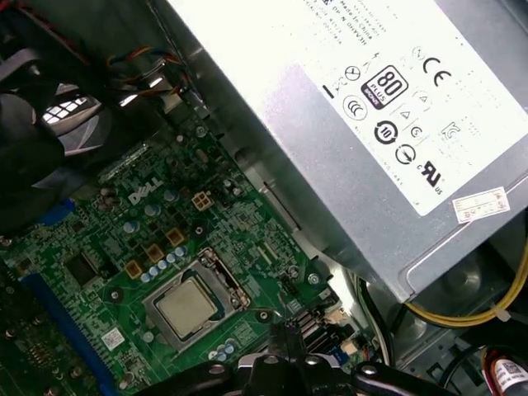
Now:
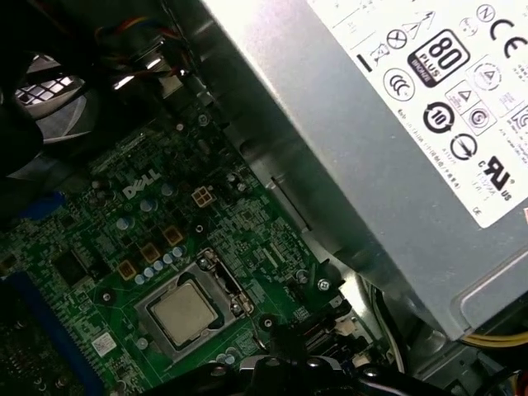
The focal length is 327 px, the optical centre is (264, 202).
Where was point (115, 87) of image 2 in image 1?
[121, 104]
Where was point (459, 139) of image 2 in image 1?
[401, 149]
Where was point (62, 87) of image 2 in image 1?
[76, 105]
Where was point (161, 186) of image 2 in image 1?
[163, 192]
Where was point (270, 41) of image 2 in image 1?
[256, 76]
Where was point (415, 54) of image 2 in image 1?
[367, 84]
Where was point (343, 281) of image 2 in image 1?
[331, 276]
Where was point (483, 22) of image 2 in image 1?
[417, 60]
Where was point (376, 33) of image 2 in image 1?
[337, 69]
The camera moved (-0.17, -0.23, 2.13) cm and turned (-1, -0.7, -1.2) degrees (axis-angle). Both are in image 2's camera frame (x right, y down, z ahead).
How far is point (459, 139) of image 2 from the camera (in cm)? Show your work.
Same point in image 1: (401, 149)
Lens distortion: small
With the camera's turn undone = (401, 149) rotated by (1, 0.7, 1.2) degrees = (407, 146)
Disparity in x = 407 - 459 = -52 px
Pixels from centre = 407 - 264 = 143 px
Depth = (focal length * move right - pixels from centre * move ahead) / disparity = (327 * (-0.17) - 143 * 2.13) / (-52) = (-55.59 - 304.59) / (-52) = -360.18 / (-52) = 6.9 cm
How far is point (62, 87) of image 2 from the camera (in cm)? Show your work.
Same point in image 1: (76, 105)
Lens distortion: small
With the camera's turn undone = (76, 105) rotated by (1, 0.7, 1.2) degrees = (82, 96)
Disparity in x = 82 - 62 = 20 px
Pixels from centre = 82 - 264 = -182 px
Depth = (focal length * move right - pixels from centre * move ahead) / disparity = (327 * (-0.17) - (-182) * 2.13) / 20 = (-55.59 - (-387.66)) / 20 = 332.07 / 20 = 16.6 cm
